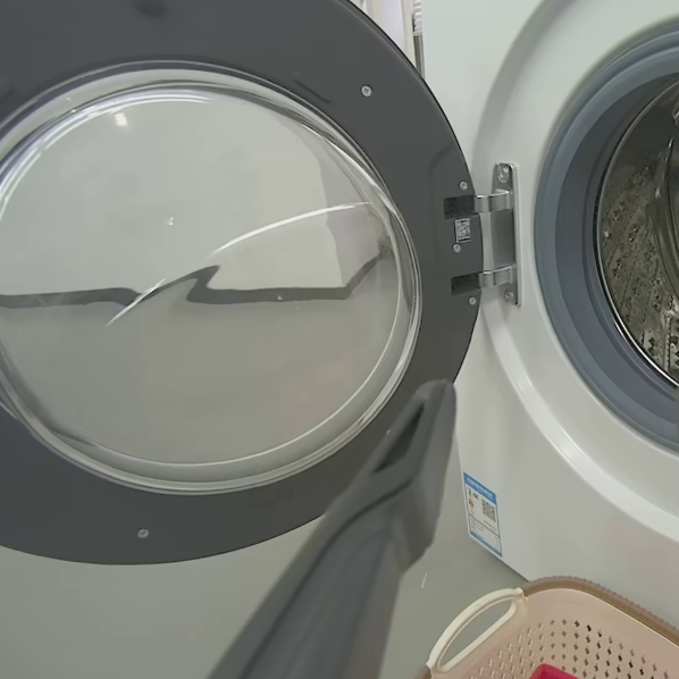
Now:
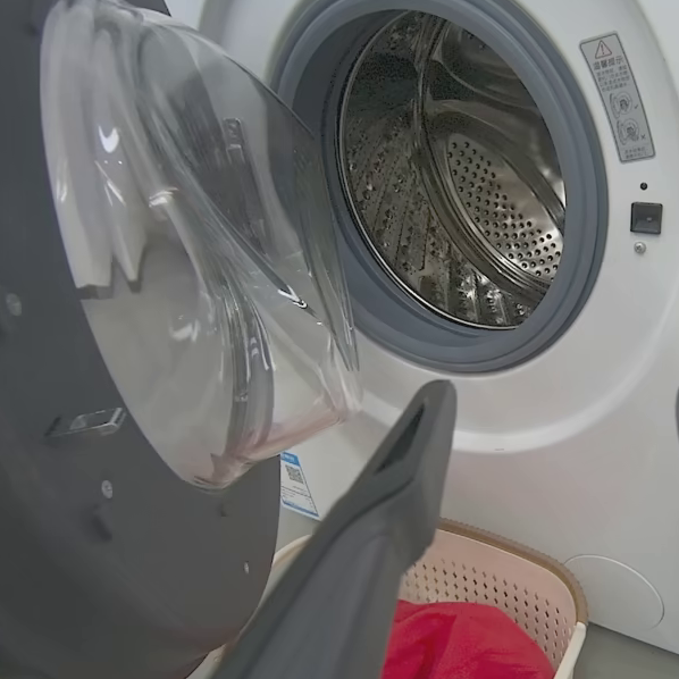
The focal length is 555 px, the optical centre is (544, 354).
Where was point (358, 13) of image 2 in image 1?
[669, 71]
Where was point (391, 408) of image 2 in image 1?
[607, 475]
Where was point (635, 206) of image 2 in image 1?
out of view
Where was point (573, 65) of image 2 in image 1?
out of view
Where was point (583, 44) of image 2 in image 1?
out of view
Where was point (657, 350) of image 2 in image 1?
out of view
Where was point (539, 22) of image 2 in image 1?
out of view
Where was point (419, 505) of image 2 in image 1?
on the gripper
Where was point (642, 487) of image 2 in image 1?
out of view
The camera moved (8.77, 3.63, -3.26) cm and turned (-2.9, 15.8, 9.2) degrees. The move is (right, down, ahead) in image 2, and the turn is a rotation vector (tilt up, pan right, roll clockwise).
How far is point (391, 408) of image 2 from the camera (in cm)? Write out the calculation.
In image 1: (607, 475)
Lens distortion: small
With the camera's turn undone = (607, 475) rotated by (2.9, -15.8, -9.2) degrees = (470, 447)
Shift in x = 470 - 391 = 79 px
Pixels from centre = 470 - 544 = -74 px
Depth = (focal length * move right - pixels from centre * move ahead) / shift = (555 * 8.77 - (-74) * (-3.26)) / 79 = (4867.35 - 241.24) / 79 = 4626.11 / 79 = 58.6 cm
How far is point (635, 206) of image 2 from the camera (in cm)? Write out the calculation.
In image 1: out of view, so can't triangulate
Depth ~ 39.2 cm
